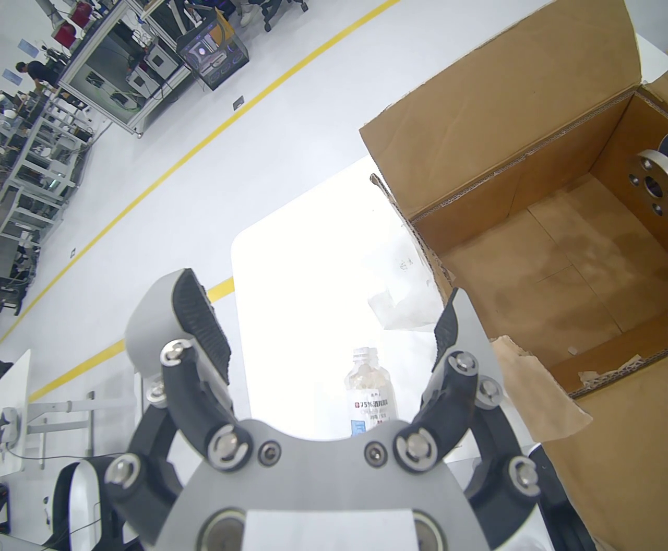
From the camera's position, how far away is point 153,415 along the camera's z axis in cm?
7.3

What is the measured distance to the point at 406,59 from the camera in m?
1.419

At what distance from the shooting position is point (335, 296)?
507 millimetres

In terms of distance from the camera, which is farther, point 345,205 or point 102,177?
point 102,177

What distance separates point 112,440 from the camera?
1.603 metres

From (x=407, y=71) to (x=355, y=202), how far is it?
4.609 ft

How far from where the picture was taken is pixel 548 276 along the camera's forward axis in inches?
13.89

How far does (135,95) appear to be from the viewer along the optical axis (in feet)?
8.488

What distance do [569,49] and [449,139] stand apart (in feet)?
0.475

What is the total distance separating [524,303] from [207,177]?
2208mm

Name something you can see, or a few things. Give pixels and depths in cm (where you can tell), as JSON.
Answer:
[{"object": "white table", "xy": [283, 261], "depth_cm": 59.1}, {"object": "clear bottle", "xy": [369, 387]}]

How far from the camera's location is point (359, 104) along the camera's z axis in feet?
4.841

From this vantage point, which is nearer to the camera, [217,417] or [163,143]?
[217,417]

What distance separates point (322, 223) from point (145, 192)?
2.649m

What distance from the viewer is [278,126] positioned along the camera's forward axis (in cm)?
175.1

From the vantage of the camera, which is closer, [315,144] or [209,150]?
[315,144]

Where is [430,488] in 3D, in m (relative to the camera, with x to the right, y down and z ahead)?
(0.023, 0.045, 0.051)

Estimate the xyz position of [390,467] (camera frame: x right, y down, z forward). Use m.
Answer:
(0.015, 0.043, 0.055)
